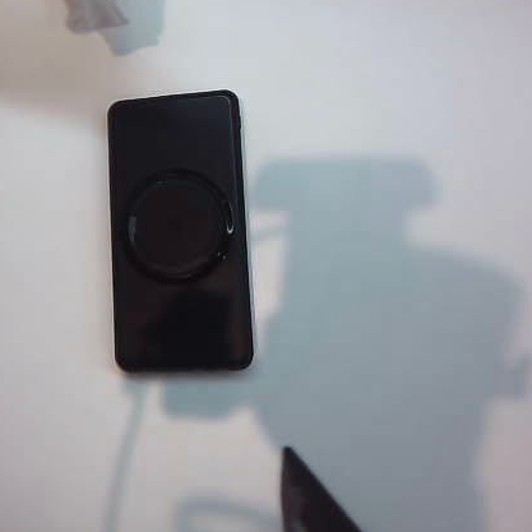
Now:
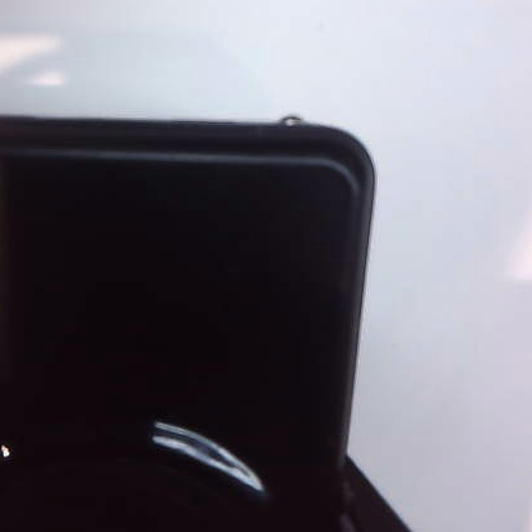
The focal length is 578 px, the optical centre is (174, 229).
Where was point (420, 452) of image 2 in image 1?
[291, 237]
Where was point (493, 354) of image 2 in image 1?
[308, 194]
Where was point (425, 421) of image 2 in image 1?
[290, 224]
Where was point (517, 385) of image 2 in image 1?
[321, 206]
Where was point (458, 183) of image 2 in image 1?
[282, 136]
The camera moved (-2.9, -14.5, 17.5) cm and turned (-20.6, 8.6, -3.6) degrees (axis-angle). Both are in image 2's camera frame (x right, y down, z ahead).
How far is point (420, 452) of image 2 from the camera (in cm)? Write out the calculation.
Match in image 1: (291, 237)
Lens distortion: small
Without the rotation = (291, 237) rotated by (20.6, -8.6, 3.6) degrees = (212, 28)
Disparity in y = 28 - 452 = -424 px
Pixels from centre = 28 - 229 = -201 px
Depth = (focal length · move down - pixels from centre · move ahead) / disparity = (578 · (-14.5) - (-201) · 17.5) / (-424) = (-8381 - (-3517.5)) / (-424) = -4863.5 / (-424) = 11.5 cm
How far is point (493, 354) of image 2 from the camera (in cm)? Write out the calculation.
Match in image 1: (308, 194)
Lens distortion: small
Without the rotation = (308, 194) rotated by (20.6, -8.6, 3.6) degrees = (235, -19)
Disparity in y = -19 - 354 = -373 px
Pixels from centre = -19 - 229 = -248 px
Depth = (focal length · move down - pixels from centre · move ahead) / disparity = (578 · (-14.5) - (-248) · 17.5) / (-373) = (-8381 - (-4340)) / (-373) = -4041 / (-373) = 10.8 cm
